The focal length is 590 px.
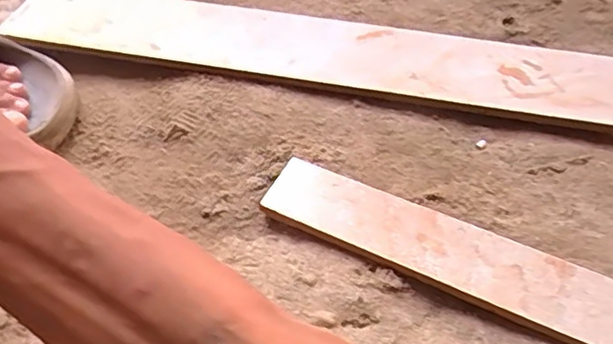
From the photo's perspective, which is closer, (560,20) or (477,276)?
(477,276)

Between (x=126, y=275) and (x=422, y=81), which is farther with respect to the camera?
(x=422, y=81)

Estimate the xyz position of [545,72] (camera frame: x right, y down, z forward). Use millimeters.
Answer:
(180, -75, 450)

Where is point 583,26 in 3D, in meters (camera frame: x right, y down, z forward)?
(0.237, -0.125, 0.513)

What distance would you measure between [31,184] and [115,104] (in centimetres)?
22.9

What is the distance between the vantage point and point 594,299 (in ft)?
1.05

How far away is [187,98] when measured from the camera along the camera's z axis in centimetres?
43.4

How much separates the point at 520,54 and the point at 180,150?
275mm

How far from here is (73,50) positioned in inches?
17.91

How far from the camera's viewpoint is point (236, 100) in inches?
16.91

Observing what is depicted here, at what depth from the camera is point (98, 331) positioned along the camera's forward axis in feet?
0.66

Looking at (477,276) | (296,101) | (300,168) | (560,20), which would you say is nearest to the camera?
(477,276)

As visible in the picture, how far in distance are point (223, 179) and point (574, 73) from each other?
0.905 feet

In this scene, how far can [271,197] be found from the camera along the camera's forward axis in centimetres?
36.2

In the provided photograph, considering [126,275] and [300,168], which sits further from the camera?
[300,168]

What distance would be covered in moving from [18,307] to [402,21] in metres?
0.40

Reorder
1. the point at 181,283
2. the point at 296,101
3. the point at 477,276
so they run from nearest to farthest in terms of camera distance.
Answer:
the point at 181,283, the point at 477,276, the point at 296,101

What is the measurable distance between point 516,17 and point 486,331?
1.018ft

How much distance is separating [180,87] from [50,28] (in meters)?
0.13

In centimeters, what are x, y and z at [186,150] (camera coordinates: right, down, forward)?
(-8.3, -1.5, 40.4)

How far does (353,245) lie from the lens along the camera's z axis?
34.5 centimetres

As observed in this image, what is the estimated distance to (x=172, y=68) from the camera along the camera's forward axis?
449 millimetres

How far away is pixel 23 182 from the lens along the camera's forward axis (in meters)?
0.22
